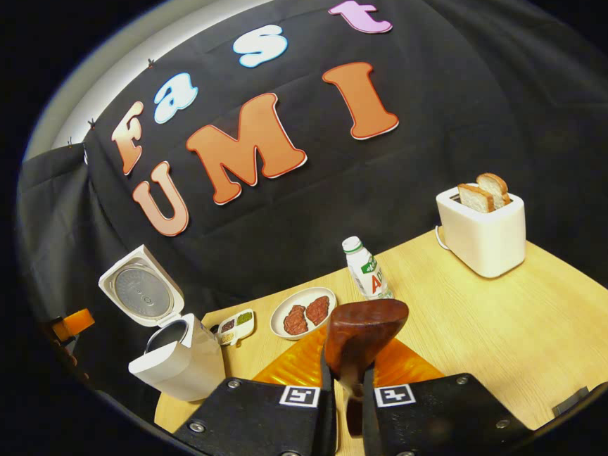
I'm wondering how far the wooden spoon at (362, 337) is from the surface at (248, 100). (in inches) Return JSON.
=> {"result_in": 30.0}
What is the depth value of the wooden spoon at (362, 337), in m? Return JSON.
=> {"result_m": 0.074}
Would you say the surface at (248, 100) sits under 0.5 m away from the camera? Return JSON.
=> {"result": false}
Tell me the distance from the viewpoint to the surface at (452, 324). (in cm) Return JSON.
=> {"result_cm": 30.5}
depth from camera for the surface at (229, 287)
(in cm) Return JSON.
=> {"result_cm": 94.6}
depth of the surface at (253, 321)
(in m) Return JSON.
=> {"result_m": 0.635}
